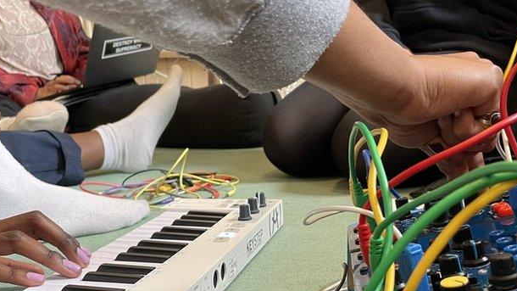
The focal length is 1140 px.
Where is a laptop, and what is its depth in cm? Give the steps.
Location: (111, 64)
Opposite edges: (44, 99), (147, 42)
Size in the image = √((147 − 44)² + (99 − 42)²) = 118 px
Actual size ≈ 24.6 cm
Depth = focal length × actual size / size in the image = 1140 × 24.6 / 118 = 237.7 cm
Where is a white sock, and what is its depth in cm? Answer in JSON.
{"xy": [30, 193], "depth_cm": 132.5}
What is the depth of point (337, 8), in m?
0.767
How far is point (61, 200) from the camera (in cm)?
135.5
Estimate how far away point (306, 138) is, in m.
1.780
